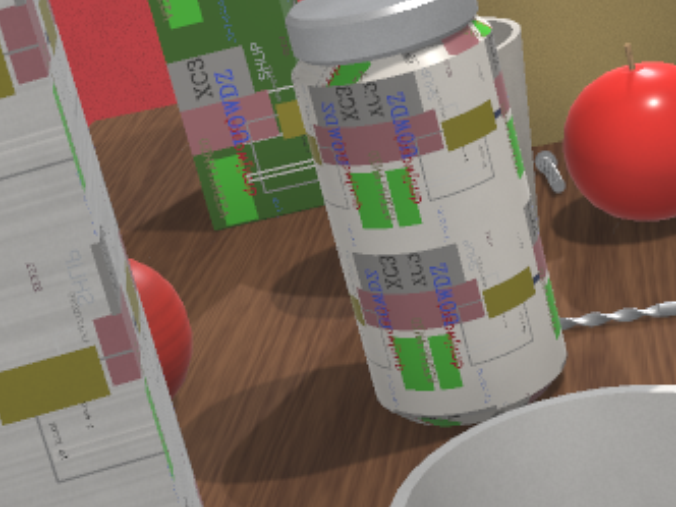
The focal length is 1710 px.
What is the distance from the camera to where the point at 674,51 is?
2.649 ft

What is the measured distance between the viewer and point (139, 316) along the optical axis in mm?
377

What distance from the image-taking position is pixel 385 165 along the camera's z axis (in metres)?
0.525

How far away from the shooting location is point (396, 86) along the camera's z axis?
1.688 ft

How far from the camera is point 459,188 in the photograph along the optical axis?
0.528m

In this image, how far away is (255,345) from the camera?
66.6 cm

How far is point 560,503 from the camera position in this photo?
1.192 feet
